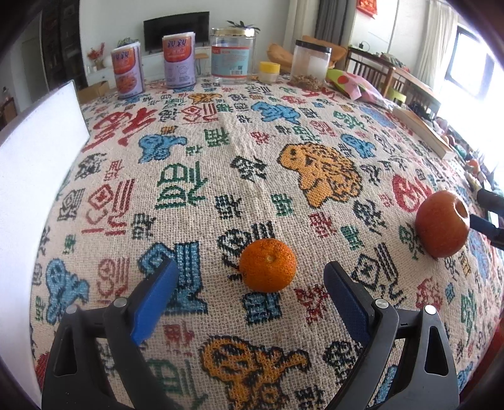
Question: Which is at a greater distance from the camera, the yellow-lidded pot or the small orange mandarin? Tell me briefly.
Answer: Probably the yellow-lidded pot.

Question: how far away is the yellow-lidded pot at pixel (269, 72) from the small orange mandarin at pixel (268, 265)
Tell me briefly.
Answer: I'd say 40.6 cm.

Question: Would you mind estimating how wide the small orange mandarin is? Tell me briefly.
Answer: 3.2 cm wide.

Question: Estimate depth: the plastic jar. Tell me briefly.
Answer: Depth: 32.7 cm.

